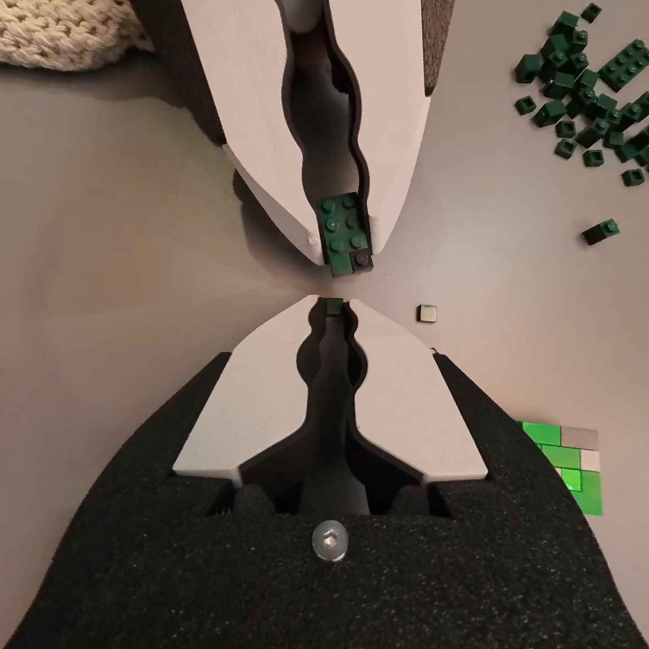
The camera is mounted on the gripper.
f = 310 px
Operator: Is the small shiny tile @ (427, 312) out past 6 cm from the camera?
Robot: Yes.
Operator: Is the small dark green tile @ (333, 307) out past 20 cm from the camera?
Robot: No.
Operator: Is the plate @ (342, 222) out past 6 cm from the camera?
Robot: Yes.
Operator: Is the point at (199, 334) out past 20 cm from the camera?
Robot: No.
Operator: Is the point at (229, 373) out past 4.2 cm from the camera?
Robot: Yes.
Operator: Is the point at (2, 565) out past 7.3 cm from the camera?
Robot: Yes.
